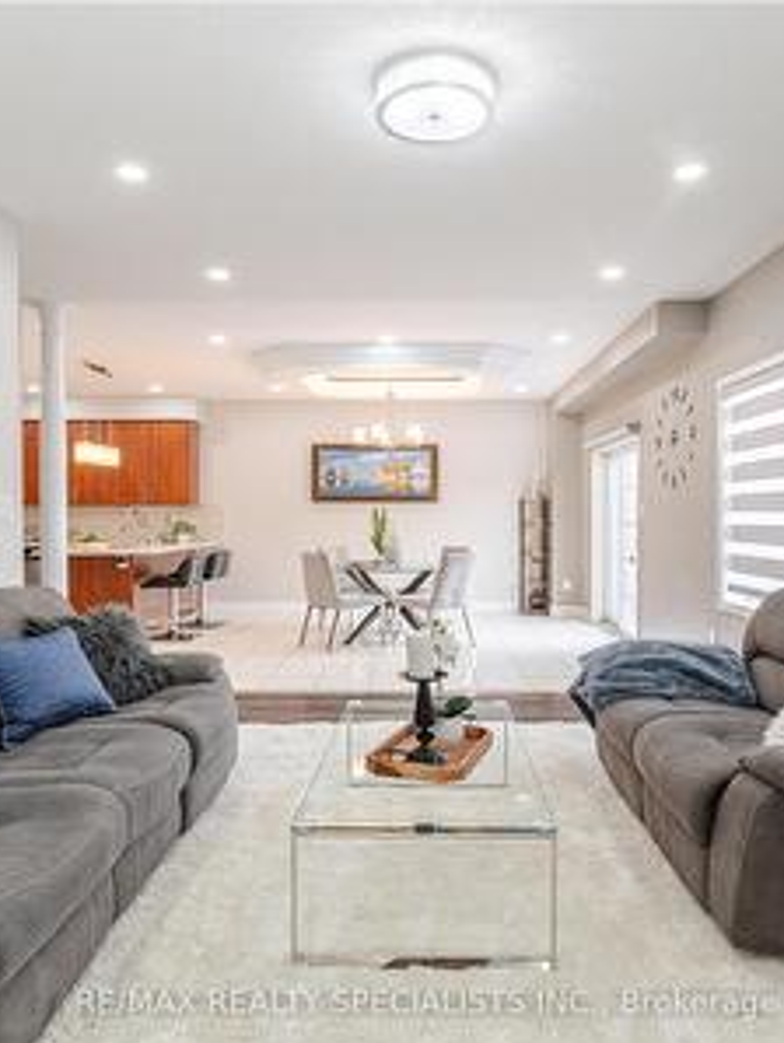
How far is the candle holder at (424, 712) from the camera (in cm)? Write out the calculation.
Edges: (419, 676), (425, 764)
Real size ~ 30.2 cm
Apparent size = sqrt((425 - 419)**2 + (764 - 676)**2) = 88 px
Focal length ~ 790 px
Distance from the camera = focal length * real size / apparent size = 790 * 30.2 / 88 = 271.1 cm
